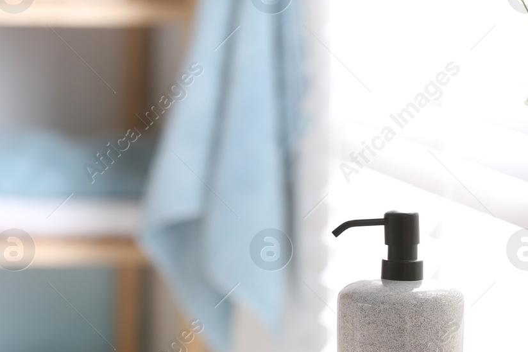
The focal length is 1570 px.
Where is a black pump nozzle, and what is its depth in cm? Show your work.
Pixel: (397, 245)
Edges: (374, 219), (423, 277)
Size in the image = sqrt((423 - 374)**2 + (277 - 219)**2) = 76 px
Physical size ~ 5.7 cm
Depth = focal length * physical size / size in the image = 1570 * 5.7 / 76 = 117.8 cm
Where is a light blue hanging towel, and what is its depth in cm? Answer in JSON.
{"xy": [238, 112], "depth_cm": 207.9}
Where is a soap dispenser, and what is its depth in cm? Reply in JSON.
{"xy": [400, 339], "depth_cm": 113.7}
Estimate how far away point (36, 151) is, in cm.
231.1
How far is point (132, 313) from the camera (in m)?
2.628
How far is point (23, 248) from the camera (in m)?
2.291
